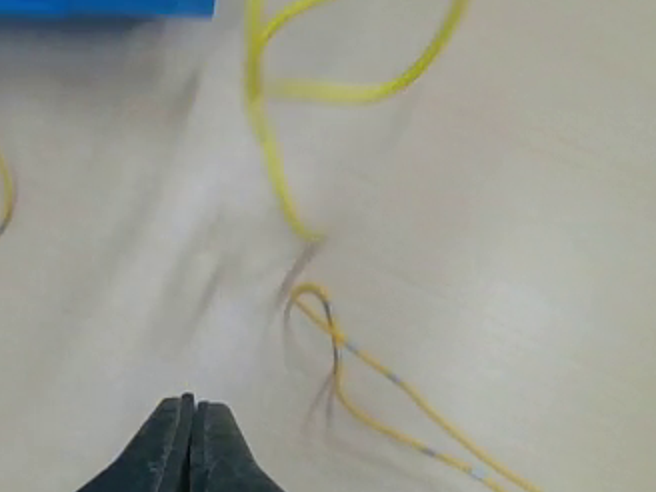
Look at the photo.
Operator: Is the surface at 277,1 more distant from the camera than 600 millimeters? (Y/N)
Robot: N
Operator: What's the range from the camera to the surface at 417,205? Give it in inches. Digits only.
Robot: 9.5
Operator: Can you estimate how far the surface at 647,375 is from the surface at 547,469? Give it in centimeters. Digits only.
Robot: 4.4
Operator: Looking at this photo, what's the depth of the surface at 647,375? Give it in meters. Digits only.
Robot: 0.240
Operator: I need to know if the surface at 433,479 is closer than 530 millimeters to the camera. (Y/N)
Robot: Y
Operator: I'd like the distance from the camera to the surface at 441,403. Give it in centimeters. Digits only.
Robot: 22.1
